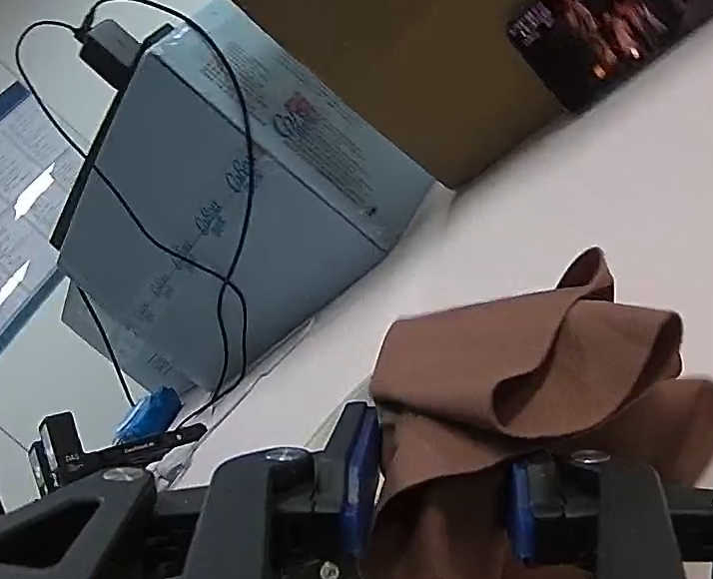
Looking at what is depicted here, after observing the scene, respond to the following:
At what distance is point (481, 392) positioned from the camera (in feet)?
0.382

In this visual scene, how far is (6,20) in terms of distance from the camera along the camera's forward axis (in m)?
3.069

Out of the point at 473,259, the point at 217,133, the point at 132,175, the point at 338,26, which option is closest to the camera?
the point at 473,259

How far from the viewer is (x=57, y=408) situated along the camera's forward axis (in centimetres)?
264.2

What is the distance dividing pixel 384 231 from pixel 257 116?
159mm

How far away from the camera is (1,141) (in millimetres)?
2886

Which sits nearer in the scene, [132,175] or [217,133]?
[217,133]

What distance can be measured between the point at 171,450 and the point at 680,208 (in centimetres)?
70.0

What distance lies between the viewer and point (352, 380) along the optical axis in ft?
1.654

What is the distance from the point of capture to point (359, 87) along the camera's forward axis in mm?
594

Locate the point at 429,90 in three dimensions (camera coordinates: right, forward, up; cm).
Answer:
(5.5, 56.4, 15.4)

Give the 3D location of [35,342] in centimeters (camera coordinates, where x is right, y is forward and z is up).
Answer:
(-124.0, 269.3, -21.3)

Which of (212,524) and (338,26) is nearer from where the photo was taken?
(212,524)

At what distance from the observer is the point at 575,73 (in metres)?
0.461

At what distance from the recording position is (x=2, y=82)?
2967 mm

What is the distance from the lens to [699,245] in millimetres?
248

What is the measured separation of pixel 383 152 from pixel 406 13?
0.683 feet

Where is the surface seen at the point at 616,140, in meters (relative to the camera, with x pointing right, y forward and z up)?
(0.142, 0.388, 0.082)

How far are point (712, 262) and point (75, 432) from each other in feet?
2.461

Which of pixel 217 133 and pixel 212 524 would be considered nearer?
pixel 212 524

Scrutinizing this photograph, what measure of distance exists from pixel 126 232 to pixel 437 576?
0.792 meters

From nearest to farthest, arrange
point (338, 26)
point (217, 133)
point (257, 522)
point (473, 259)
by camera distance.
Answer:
point (257, 522), point (473, 259), point (338, 26), point (217, 133)

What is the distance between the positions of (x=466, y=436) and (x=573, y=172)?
32.9 centimetres
